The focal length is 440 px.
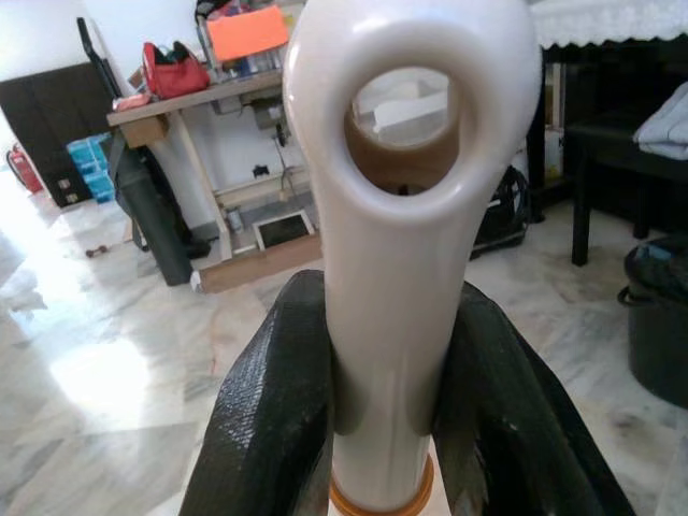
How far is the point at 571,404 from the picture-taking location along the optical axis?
6.4 cm

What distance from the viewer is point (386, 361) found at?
0.067 m

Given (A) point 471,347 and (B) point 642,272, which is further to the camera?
(B) point 642,272

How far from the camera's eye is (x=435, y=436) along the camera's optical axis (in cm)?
8.2

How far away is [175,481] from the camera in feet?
3.105

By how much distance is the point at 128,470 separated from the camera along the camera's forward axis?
0.998 meters

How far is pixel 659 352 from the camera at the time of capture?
2.752 ft

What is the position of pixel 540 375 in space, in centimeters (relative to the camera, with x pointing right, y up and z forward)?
(2.9, -1.8, 6.6)

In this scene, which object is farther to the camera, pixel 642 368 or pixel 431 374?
pixel 642 368

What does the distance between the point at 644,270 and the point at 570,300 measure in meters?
0.311

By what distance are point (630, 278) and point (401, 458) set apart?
0.948m

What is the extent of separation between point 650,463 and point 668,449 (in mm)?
46

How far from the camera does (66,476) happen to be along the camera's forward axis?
1.019m

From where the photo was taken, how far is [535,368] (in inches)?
2.63

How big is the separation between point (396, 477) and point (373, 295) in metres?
0.049

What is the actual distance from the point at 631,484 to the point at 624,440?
0.081 metres

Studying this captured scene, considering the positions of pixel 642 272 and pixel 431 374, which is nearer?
pixel 431 374

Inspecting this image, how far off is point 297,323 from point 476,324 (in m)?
0.030

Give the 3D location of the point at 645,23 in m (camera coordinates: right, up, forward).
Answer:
(0.669, 0.522, 0.983)

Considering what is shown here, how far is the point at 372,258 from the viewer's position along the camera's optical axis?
5.8cm

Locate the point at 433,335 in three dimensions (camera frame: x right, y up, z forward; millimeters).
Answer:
(13, -12, 66)
